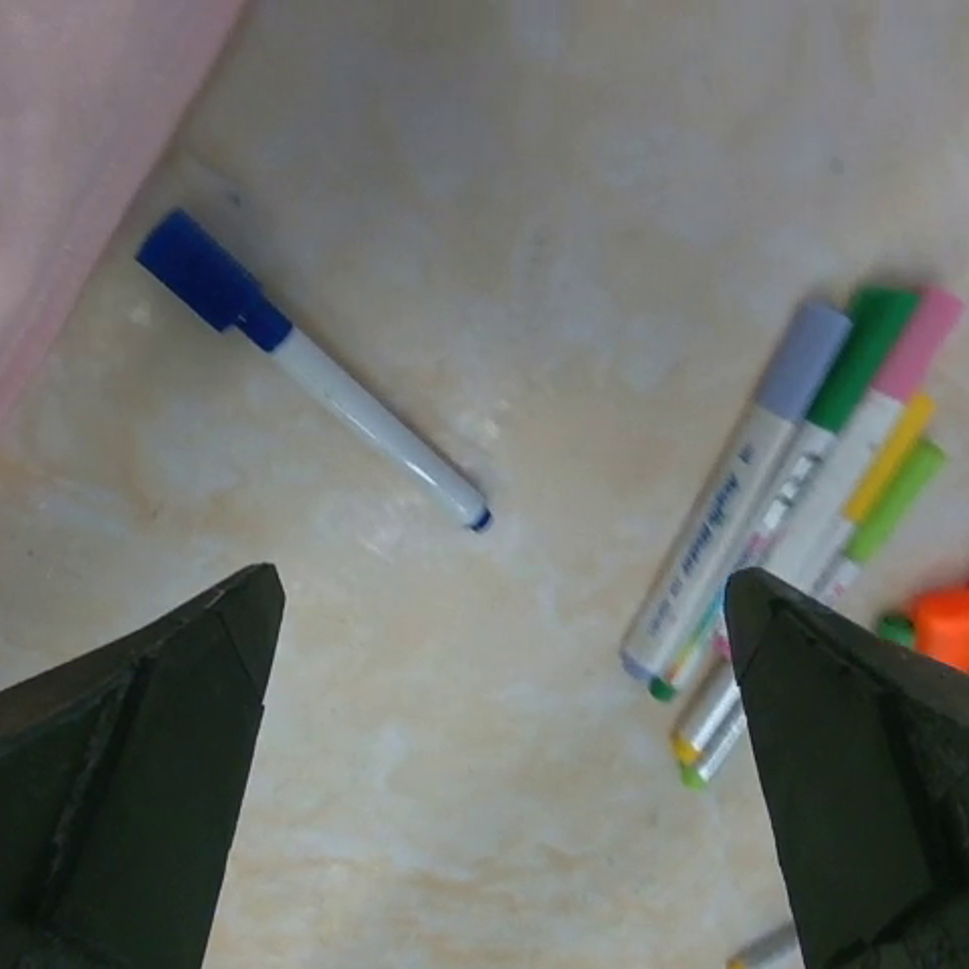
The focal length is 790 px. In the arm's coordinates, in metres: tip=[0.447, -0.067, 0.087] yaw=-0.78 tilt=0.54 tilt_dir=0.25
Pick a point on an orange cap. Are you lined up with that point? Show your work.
Orange cap: at (953, 616)
Where the gripper would land: (435, 467)
Error right in the image ≈ 0.170 m
Error up in the image ≈ -0.070 m
Image right, in the arm's axes = (cos(yaw), sin(yaw)) = (cos(-0.78), sin(-0.78)) = (0.711, -0.703)
Image up, in the arm's axes = (-sin(yaw), cos(yaw)) = (0.703, 0.711)
Move = error right * image right + error up * image up = 0.170 * (0.711, -0.703) + (-0.070) * (0.703, 0.711) = (0.072, -0.169) m
Goal = tip + move = (0.447, -0.067) + (0.072, -0.169) = (0.519, -0.236) m
Distance to move = sqrt(0.072^2 + (-0.169)^2) = 0.184 m
Lined up (within 0.02 m)? 0.184 >= 0.02, so no
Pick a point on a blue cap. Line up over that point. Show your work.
Blue cap: at (180, 253)
Where the gripper would land: (435, 467)
Error right in the image ≈ -0.053 m
Error up in the image ≈ 0.058 m
Image right, in the arm's axes = (cos(yaw), sin(yaw)) = (cos(-0.78), sin(-0.78)) = (0.711, -0.703)
Image up, in the arm's axes = (-sin(yaw), cos(yaw)) = (0.703, 0.711)
Move = error right * image right + error up * image up = -0.053 * (0.711, -0.703) + 0.058 * (0.703, 0.711) = (0.003, 0.078) m
Goal = tip + move = (0.447, -0.067) + (0.003, 0.078) = (0.450, 0.011) m
Distance to move = sqrt(0.003^2 + 0.078^2) = 0.078 m
Lined up to begin with (within 0.02 m)? 0.078 >= 0.02, so no
